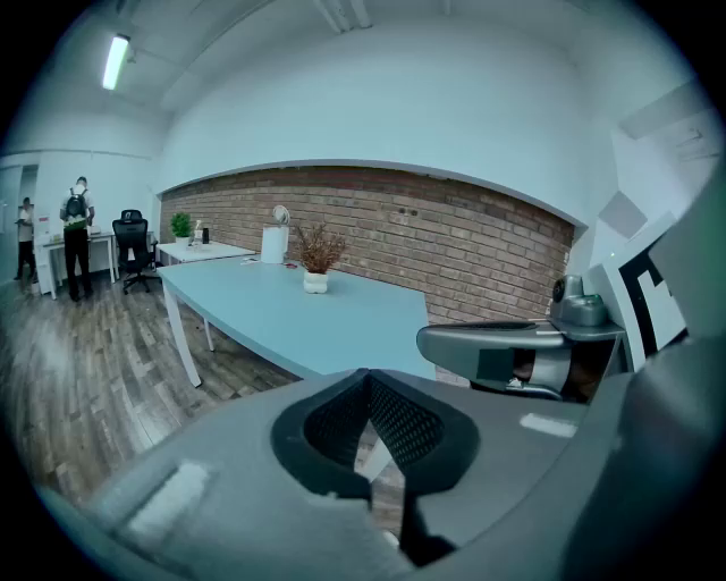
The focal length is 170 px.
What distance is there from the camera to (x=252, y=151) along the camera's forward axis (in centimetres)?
94.8

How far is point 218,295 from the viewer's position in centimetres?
45.4

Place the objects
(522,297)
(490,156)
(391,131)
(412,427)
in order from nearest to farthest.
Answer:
(412,427) < (490,156) < (391,131) < (522,297)

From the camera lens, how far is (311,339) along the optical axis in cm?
37.1

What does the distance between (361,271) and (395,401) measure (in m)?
0.987

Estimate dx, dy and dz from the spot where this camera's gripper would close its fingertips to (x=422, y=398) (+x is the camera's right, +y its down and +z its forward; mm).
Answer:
(19, -3, -42)

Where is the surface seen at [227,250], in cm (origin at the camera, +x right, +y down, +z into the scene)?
(-106.6, -29.6, 110.9)

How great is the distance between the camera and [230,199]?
4.067 ft

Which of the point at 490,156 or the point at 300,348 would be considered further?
the point at 490,156

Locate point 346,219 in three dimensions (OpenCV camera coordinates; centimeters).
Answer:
(-11.0, -42.3, 100.8)

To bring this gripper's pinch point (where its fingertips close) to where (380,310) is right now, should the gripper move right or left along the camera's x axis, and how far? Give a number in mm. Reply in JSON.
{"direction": "right", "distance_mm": 50}

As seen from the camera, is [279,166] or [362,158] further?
[279,166]

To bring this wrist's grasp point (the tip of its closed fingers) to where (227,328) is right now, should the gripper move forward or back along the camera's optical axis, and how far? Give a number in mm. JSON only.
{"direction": "forward", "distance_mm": 237}

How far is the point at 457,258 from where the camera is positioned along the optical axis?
0.884 m

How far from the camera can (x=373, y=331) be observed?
0.455 meters

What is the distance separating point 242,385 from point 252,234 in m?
1.158

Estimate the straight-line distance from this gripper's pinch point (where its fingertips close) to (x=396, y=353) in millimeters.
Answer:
292

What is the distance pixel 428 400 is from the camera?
0.067 meters

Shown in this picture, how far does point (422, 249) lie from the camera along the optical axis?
0.926 metres

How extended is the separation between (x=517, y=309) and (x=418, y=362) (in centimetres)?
93.9

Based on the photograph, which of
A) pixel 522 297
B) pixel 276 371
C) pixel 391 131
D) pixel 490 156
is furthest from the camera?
pixel 276 371

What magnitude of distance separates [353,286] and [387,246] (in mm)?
337

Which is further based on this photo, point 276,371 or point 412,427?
point 276,371

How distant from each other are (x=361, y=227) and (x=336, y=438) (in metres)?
1.024

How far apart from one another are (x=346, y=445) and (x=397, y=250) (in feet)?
3.155

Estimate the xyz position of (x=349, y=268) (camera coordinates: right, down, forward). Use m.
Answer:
(-0.091, -0.125, 1.066)

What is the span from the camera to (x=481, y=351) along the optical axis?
89 millimetres
